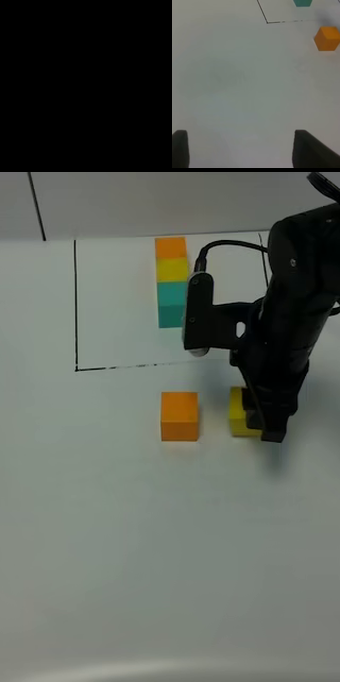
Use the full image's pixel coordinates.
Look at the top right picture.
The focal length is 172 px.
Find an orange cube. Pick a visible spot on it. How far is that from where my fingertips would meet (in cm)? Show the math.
Where the fingertips would meet: at (245, 138), depth ≈ 10.2 cm
Orange cube: at (328, 38), depth ≈ 37.5 cm
Forward = object depth - fingertip depth = 37.5 - 10.2 = 27.3 cm
Right of the fingertips ≈ 19.5 cm
Down from the fingertips ≈ -11.8 cm
Total distance = √(forward² + right² + down²) = √(27.3² + 19.5² + (-11.8)²) = 35.6 cm
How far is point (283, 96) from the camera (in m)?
0.33
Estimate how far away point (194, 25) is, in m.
0.43
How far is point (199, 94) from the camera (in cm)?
32.6
